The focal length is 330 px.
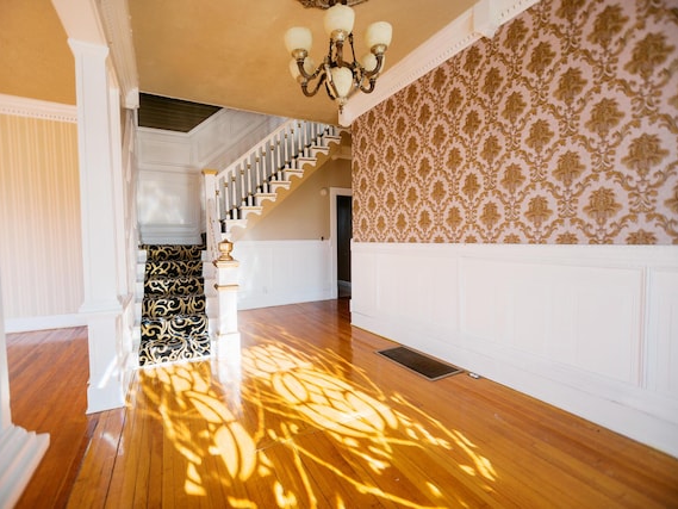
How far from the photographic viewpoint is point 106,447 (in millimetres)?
1783

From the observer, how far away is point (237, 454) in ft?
5.72

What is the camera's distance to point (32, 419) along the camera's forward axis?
6.52ft

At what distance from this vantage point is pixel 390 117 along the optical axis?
3.64 metres

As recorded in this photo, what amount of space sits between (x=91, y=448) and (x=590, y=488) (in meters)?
2.56

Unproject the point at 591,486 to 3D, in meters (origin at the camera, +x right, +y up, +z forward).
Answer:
(1.16, -1.07, 1.56)

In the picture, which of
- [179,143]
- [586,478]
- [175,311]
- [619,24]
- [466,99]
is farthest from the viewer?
[179,143]

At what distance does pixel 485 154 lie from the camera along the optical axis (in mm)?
2657

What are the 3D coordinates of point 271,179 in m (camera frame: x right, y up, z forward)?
(-1.08, 1.18, 5.06)

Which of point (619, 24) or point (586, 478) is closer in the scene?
point (586, 478)

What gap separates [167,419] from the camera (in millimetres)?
2077

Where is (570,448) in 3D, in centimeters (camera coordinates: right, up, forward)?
(125, -105, 184)

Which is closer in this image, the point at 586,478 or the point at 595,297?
the point at 586,478

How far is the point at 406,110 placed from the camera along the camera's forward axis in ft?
11.2

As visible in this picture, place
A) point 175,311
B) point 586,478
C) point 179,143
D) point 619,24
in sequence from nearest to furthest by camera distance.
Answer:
point 586,478 < point 619,24 < point 175,311 < point 179,143

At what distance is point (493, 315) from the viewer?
2.66 m

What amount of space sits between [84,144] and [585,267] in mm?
3356

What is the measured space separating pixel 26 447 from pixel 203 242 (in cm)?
507

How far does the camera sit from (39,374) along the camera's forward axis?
264cm

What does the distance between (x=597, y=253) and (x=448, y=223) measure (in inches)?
45.5

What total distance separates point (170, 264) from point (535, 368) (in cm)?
383

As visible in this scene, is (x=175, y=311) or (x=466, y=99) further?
(x=175, y=311)

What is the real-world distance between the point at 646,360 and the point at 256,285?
15.7 feet
